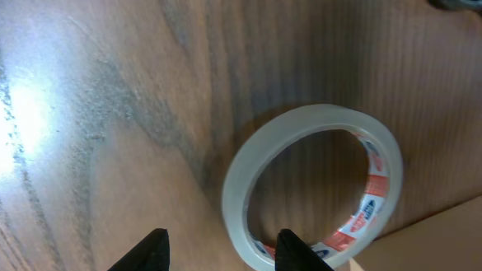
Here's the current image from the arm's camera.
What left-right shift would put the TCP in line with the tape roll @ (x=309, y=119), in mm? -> To line the gripper up with the tape roll @ (x=309, y=119), it needs to move 41 millimeters to the right.
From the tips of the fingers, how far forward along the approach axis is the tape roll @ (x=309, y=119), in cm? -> In the pointing direction, the distance still to close between the jaws and the tape roll @ (x=309, y=119) is 4.4 centimeters.
